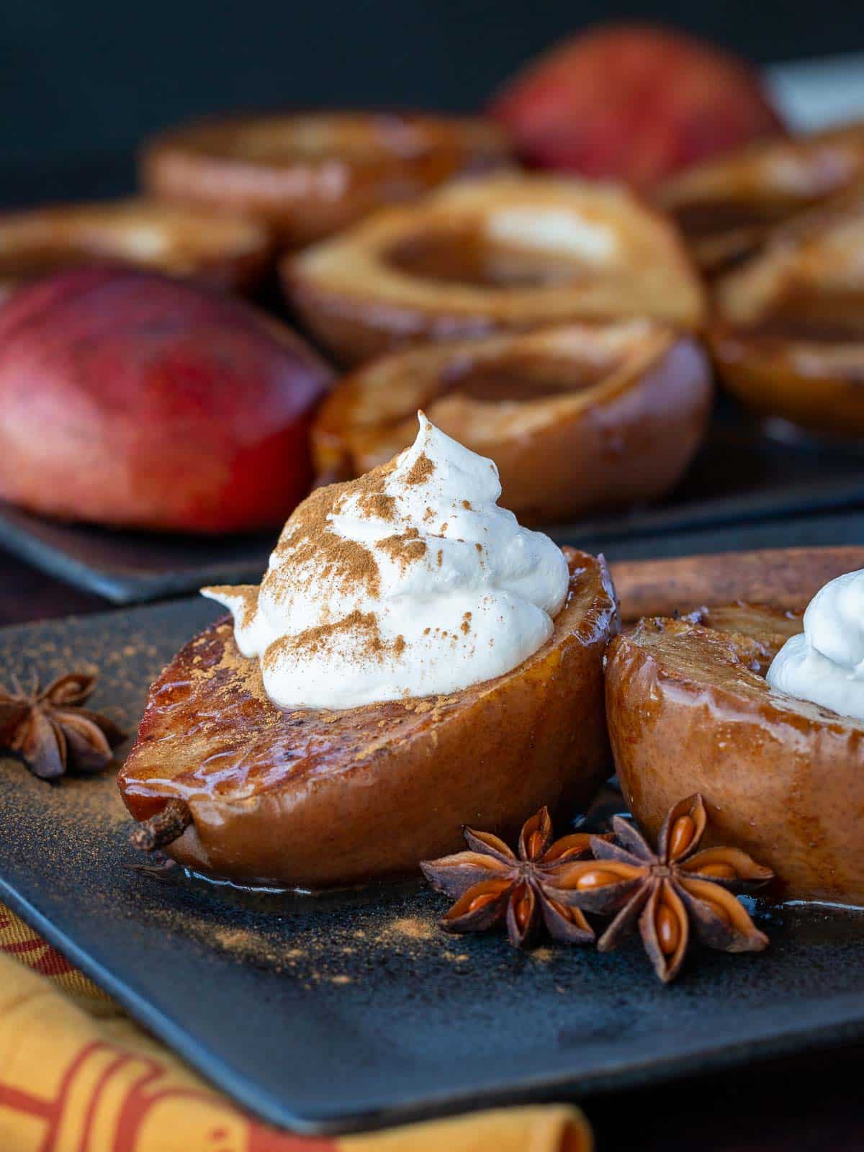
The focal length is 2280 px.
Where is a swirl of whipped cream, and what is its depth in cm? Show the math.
Position in the image: (400, 585)
Edges: (237, 644), (541, 533)
Apparent size = sqrt((541 - 237)**2 + (644 - 533)**2) = 324 px
Real size ~ 5.0 cm
Depth = focal length * real size / apparent size = 2280 * 5.0 / 324 = 35.2 cm
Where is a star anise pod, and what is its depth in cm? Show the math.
Position in the image: (669, 888)
Edges: (573, 867), (766, 937)
Apparent size = sqrt((766 - 573)**2 + (937 - 867)**2) = 205 px
Real size ~ 3.0 cm
Depth = focal length * real size / apparent size = 2280 * 3.0 / 205 = 33.4 cm
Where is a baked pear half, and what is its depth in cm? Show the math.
Position in the image: (371, 757)
Edges: (126, 802), (603, 716)
Apparent size = sqrt((603 - 126)**2 + (802 - 716)**2) = 485 px
Real size ~ 7.3 cm
Depth = focal length * real size / apparent size = 2280 * 7.3 / 485 = 34.3 cm
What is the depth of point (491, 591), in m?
0.351
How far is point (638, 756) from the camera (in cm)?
34.4
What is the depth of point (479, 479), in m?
0.361
